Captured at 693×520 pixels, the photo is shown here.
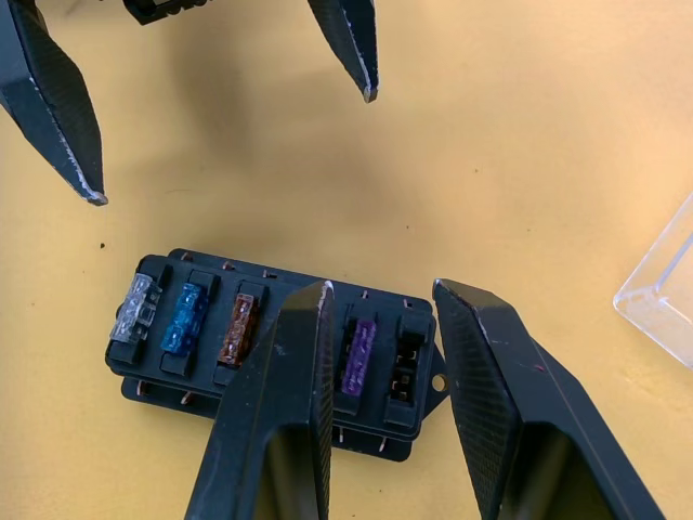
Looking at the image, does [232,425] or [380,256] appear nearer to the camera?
[232,425]

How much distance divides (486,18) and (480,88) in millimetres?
39

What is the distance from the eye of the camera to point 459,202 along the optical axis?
0.165 meters

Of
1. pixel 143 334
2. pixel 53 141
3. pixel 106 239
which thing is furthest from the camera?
pixel 106 239

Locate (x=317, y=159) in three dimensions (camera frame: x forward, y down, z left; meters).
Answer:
(0.169, -0.039, 0.011)

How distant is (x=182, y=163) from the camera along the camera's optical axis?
0.548ft

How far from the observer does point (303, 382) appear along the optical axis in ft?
0.209

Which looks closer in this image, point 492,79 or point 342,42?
point 342,42

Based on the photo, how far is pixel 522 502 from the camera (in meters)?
0.064

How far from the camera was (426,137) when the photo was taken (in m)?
0.173

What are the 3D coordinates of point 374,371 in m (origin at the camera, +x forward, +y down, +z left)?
(0.124, 0.032, -0.008)

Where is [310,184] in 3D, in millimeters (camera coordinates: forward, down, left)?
(166, -29, 14)

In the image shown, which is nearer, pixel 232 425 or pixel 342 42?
pixel 232 425

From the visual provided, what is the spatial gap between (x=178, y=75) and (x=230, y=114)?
0.030 meters

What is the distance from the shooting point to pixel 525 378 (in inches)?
2.52

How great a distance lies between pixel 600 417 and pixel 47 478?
0.156 meters

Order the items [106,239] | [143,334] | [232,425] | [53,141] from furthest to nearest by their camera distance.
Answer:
[106,239]
[143,334]
[53,141]
[232,425]

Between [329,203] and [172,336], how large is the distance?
7.4 centimetres

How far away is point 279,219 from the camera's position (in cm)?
16.2

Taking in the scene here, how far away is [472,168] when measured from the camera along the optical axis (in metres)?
0.170

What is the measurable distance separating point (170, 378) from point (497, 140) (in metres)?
0.148

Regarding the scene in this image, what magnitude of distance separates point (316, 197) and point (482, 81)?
0.089 m

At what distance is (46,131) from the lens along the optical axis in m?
0.098
